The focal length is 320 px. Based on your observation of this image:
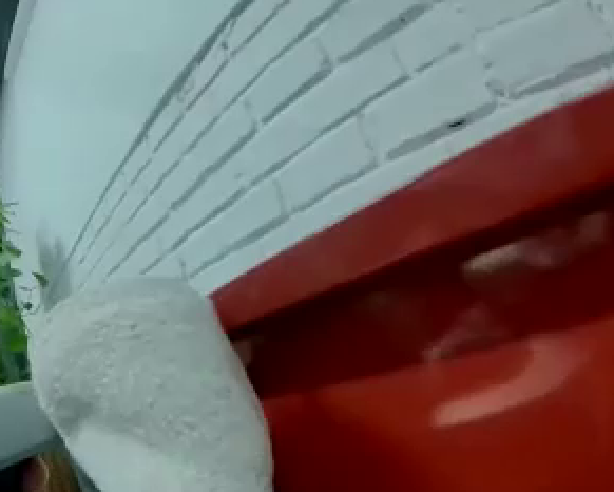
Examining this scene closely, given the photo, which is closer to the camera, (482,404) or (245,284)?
(482,404)

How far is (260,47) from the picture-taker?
0.418 meters

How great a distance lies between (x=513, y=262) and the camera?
78mm

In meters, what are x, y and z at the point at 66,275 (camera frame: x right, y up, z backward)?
(-0.870, -0.066, -0.958)

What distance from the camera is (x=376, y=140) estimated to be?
34.1cm

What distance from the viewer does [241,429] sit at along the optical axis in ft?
0.242

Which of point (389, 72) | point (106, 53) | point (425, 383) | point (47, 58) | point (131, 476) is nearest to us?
point (131, 476)

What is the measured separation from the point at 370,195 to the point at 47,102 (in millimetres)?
1356

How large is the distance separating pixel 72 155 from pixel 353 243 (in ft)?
3.547

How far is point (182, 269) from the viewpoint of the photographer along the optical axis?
0.534 metres

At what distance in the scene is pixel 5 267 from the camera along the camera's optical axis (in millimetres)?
897

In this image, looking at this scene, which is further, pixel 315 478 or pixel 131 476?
pixel 315 478

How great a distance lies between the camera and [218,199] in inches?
18.65

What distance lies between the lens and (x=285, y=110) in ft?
1.319

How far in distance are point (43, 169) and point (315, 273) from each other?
149.6 centimetres

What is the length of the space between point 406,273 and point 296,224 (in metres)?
0.313

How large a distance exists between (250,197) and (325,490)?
0.382 m

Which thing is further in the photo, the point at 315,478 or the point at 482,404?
the point at 315,478

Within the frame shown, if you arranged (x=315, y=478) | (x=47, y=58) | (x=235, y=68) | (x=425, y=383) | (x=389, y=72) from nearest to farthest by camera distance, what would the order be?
(x=425, y=383) < (x=315, y=478) < (x=389, y=72) < (x=235, y=68) < (x=47, y=58)

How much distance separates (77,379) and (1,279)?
1.336m

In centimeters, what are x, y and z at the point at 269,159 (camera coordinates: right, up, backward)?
(-4.6, 11.2, -41.9)

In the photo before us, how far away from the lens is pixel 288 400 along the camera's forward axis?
11.7cm

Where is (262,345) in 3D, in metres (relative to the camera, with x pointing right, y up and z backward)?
(-0.017, -0.040, -0.125)
